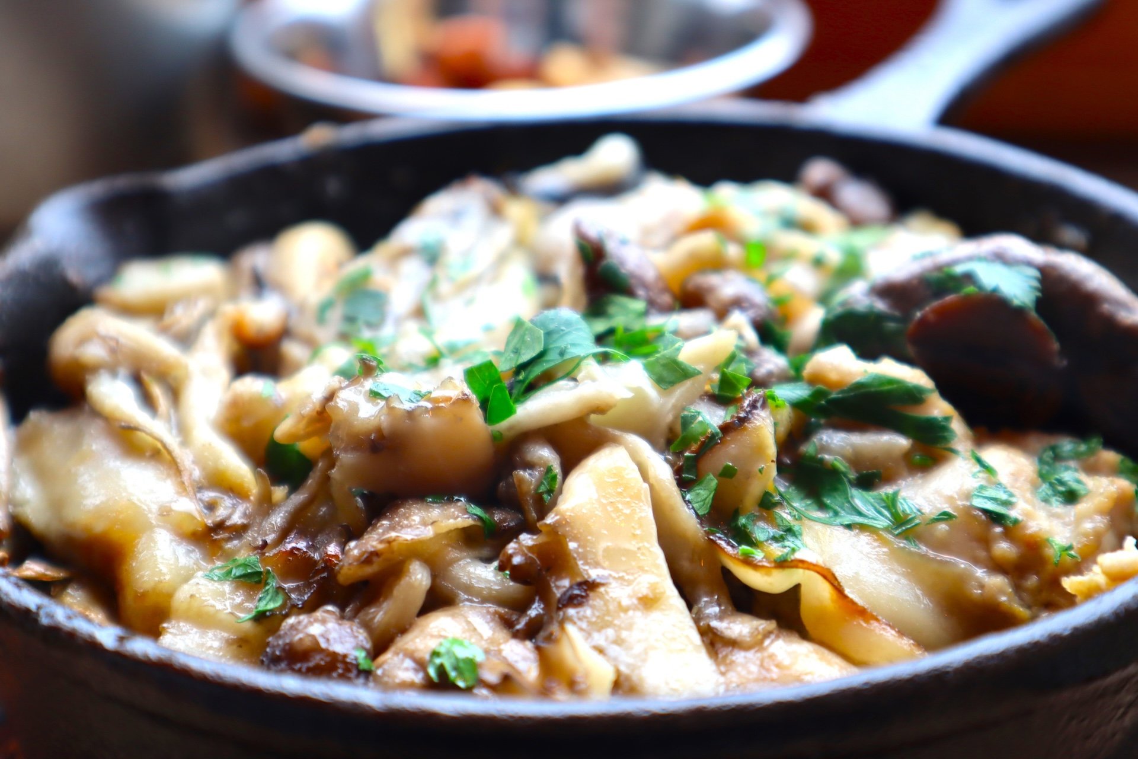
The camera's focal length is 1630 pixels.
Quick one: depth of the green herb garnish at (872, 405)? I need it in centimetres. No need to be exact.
25 centimetres.
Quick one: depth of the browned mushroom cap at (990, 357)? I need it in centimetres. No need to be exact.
26 centimetres.
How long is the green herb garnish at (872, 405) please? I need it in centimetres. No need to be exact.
3 centimetres.
